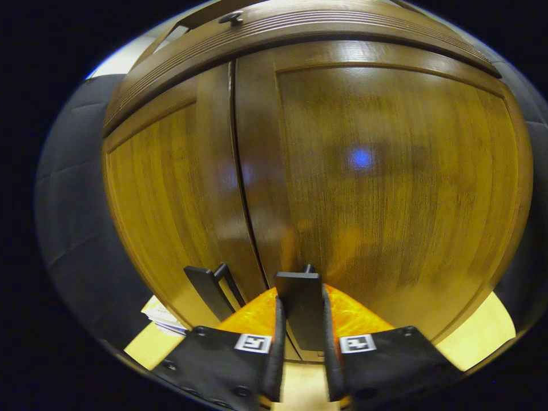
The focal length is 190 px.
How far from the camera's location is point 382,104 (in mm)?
81

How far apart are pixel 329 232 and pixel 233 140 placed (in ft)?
0.324

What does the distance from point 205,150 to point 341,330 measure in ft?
0.531

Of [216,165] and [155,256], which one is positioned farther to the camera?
[155,256]

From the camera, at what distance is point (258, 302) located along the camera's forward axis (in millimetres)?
112

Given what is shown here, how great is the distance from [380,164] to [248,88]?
0.107m

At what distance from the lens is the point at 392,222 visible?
103 millimetres

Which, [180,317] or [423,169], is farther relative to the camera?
[180,317]

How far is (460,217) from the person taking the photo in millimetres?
81

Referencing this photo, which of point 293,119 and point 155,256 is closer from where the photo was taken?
point 293,119

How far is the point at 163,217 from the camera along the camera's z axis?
0.565ft

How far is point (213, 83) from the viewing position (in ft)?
0.361

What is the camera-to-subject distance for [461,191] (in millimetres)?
77

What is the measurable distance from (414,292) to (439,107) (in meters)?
0.178

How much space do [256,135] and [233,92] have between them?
4.7 centimetres

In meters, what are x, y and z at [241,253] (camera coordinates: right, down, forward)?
(-0.029, 0.045, 0.149)

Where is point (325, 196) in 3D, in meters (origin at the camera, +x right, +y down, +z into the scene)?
(0.032, -0.006, 0.112)

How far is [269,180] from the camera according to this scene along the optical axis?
120 mm

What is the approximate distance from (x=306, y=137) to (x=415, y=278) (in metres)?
0.155

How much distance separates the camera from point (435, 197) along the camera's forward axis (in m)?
0.087

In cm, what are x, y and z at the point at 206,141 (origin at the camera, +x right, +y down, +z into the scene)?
(-5.4, -5.5, 12.7)
